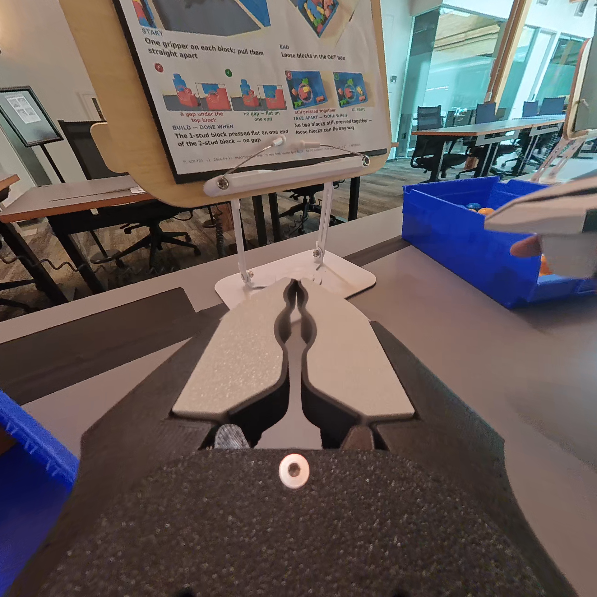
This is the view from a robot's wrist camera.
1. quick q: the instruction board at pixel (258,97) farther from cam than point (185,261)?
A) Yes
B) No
B) No
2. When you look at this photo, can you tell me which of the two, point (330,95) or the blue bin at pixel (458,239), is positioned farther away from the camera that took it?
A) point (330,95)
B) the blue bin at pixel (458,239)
B) the blue bin at pixel (458,239)
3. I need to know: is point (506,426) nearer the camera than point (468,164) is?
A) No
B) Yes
B) Yes
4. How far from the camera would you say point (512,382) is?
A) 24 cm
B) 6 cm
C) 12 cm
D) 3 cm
A) 24 cm
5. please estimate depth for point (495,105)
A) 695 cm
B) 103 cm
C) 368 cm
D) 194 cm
C) 368 cm
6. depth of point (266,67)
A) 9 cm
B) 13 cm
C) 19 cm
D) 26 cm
D) 26 cm
